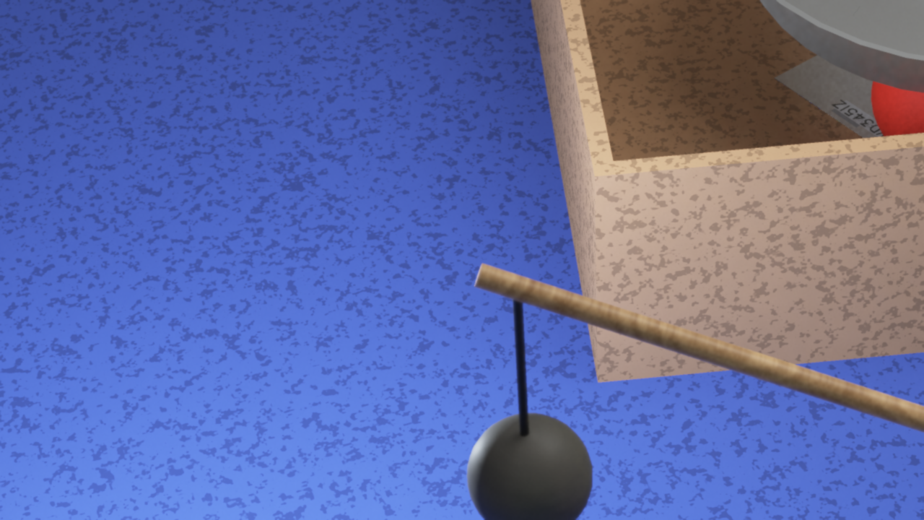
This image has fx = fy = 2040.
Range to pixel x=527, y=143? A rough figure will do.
1045 millimetres.

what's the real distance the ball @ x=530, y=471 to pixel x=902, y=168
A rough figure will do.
443 millimetres.

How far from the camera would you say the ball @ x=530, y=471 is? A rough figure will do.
444 millimetres.

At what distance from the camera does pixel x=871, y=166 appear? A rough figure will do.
843 millimetres.

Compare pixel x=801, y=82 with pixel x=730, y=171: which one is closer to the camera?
Pixel x=730, y=171.

